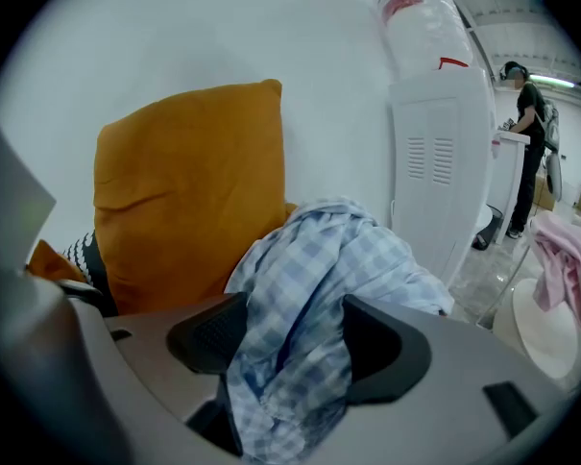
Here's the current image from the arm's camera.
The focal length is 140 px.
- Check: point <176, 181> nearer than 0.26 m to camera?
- yes
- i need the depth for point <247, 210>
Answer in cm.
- Estimated at 15.8 cm.
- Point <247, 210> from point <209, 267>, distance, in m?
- I'd say 0.075 m.
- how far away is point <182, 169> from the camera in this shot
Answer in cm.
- Approximately 13.4 cm.
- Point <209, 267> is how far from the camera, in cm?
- About 14.5 cm.
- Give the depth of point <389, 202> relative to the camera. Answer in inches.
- I'd estimate 17.7 in.
